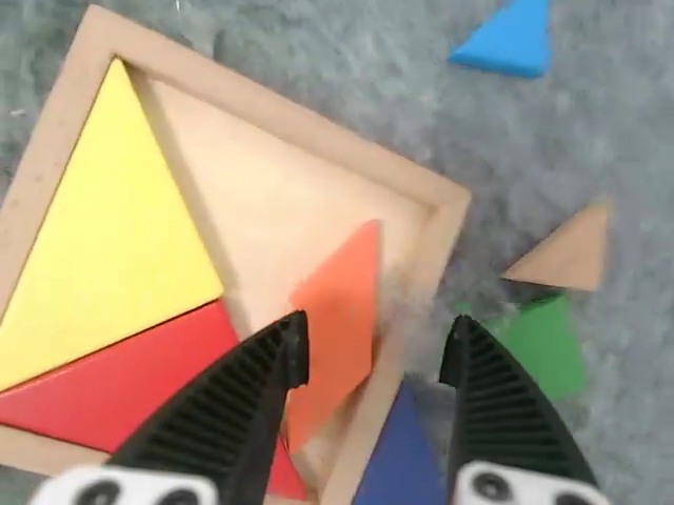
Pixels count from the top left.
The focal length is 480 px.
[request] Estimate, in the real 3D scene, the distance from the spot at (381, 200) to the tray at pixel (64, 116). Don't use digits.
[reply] ninety-nine millimetres
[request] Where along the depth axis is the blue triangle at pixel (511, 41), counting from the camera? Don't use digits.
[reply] one hundred sixty-six millimetres
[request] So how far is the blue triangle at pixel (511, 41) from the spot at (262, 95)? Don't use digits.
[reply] eighty-nine millimetres
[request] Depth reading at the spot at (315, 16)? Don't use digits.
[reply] one hundred fifty-nine millimetres
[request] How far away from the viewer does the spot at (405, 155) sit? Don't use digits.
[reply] one hundred sixty-nine millimetres
